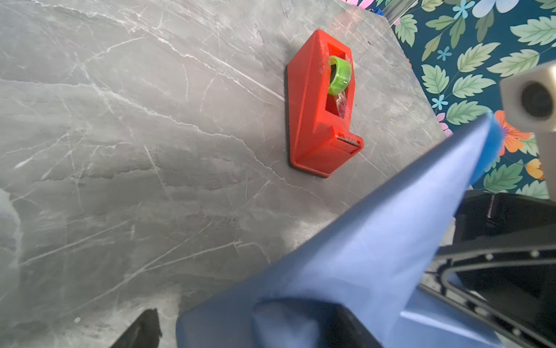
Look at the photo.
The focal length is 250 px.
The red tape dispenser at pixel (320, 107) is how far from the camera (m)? ~0.283 metres.
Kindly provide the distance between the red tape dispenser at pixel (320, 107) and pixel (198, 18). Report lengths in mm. ~183 millimetres.
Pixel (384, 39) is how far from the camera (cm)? ~61.5 centimetres.
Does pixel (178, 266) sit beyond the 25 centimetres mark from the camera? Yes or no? No.
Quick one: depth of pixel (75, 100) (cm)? ~18.9 centimetres.
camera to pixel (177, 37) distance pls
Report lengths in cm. ~27.2 centimetres.
